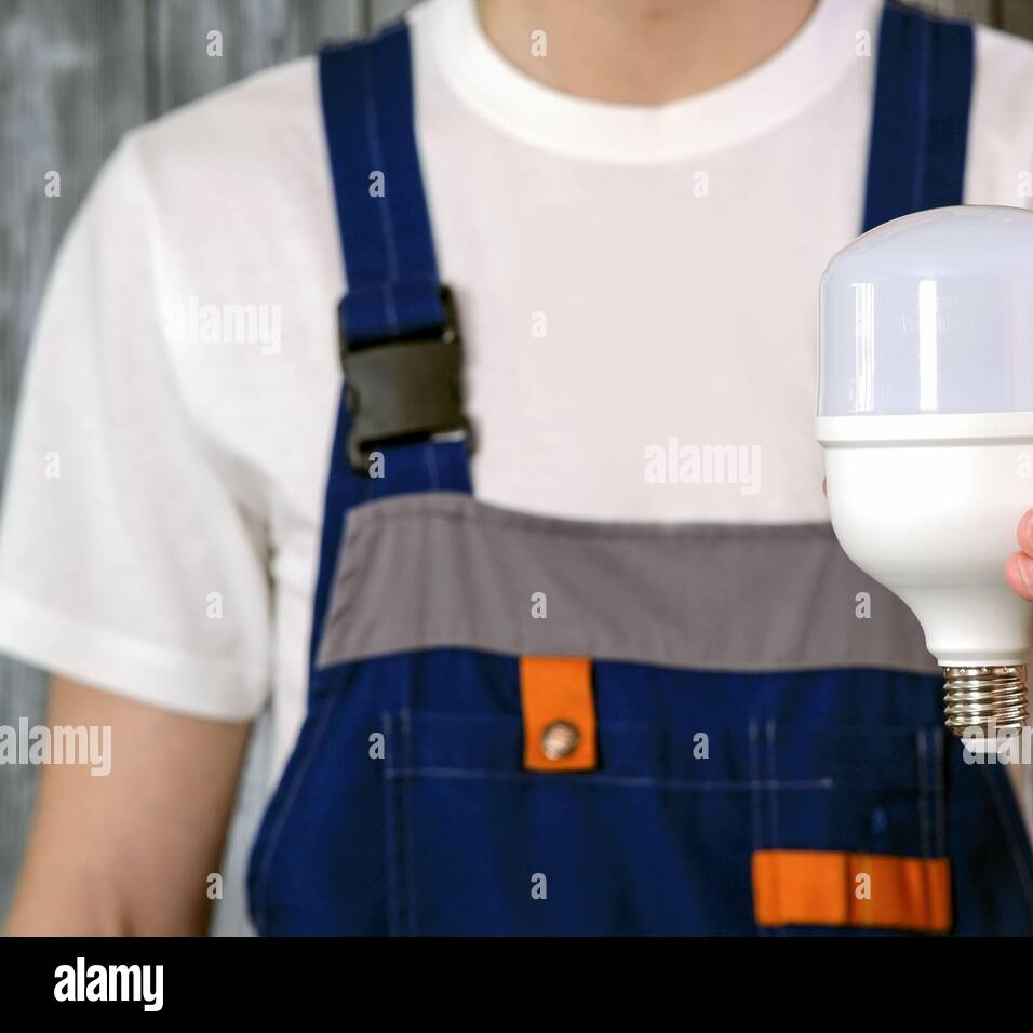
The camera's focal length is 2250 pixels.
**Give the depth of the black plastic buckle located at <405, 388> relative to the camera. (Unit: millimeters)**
884 mm.

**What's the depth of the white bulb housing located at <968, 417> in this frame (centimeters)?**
62.6 cm.

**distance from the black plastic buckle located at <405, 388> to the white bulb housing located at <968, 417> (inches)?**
12.7 in.

